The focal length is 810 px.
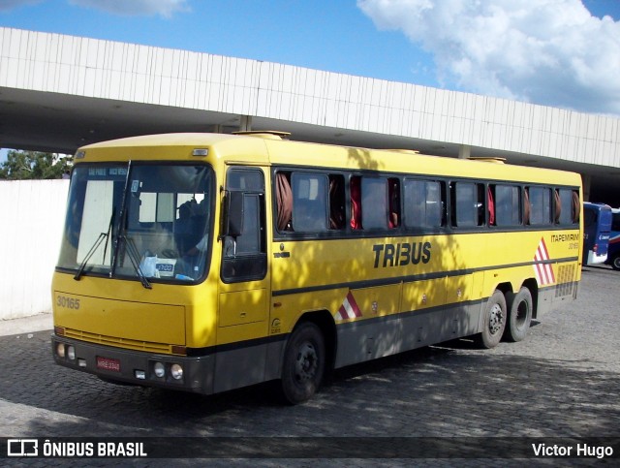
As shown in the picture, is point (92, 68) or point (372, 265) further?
point (92, 68)

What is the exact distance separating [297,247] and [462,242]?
436 cm

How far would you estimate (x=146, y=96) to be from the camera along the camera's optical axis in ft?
84.3

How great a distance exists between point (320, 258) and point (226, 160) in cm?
196

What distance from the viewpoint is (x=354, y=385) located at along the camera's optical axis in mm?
10727

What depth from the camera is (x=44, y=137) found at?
143ft

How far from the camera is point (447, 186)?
1260 centimetres

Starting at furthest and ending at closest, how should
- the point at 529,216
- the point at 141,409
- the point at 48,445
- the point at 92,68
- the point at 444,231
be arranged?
the point at 92,68 > the point at 529,216 > the point at 444,231 > the point at 141,409 > the point at 48,445

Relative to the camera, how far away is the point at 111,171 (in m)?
8.70

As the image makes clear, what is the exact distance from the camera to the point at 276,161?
9133mm

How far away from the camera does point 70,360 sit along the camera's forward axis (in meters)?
8.61

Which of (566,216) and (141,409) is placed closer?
(141,409)

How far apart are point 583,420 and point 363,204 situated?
3737 millimetres

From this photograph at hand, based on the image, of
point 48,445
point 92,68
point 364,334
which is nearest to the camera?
point 48,445

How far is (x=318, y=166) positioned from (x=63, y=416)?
405cm

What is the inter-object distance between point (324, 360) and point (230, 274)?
2.17m

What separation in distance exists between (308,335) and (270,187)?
1.85 m

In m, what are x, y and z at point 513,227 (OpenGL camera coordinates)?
(3.64, 0.12, -14.51)

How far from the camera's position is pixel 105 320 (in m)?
8.32

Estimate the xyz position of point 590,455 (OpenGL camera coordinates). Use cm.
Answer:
(274, -217, -795)

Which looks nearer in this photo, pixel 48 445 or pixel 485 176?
pixel 48 445

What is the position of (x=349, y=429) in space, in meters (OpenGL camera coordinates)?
(0.41, -2.03, -8.45)

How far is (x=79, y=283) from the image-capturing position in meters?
8.57
